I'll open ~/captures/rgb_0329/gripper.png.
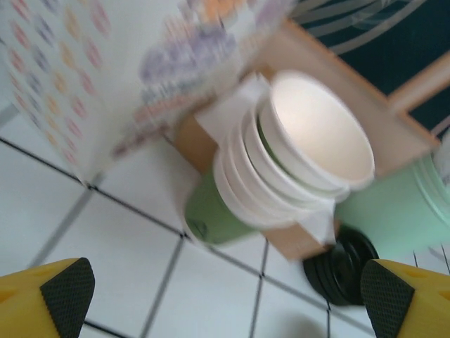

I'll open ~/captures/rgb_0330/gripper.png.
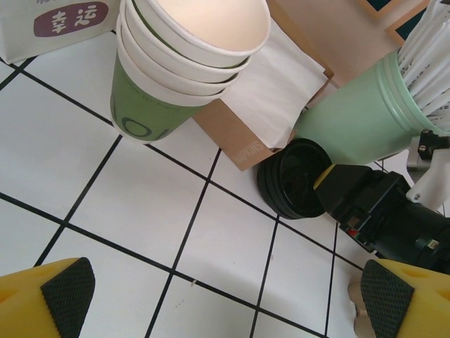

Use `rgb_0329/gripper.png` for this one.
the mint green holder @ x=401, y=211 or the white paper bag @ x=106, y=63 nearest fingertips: white paper bag
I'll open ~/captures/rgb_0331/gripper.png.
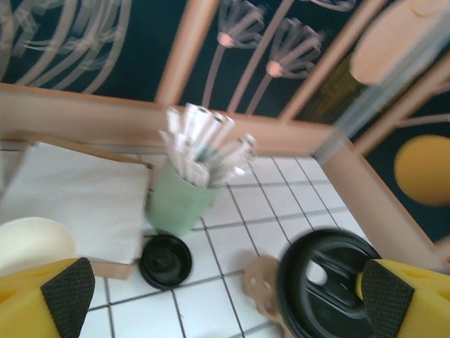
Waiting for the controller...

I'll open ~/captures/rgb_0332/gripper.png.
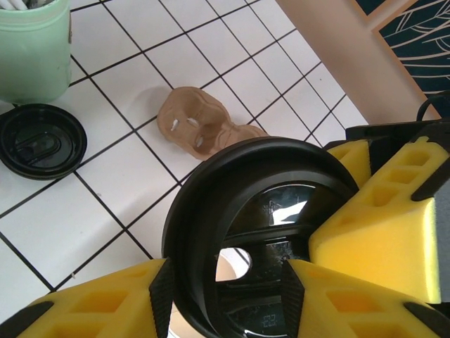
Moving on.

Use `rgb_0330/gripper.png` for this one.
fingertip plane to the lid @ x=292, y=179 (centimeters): 21.9
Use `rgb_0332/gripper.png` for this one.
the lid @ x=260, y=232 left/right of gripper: right
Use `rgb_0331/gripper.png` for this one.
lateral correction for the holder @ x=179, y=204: left
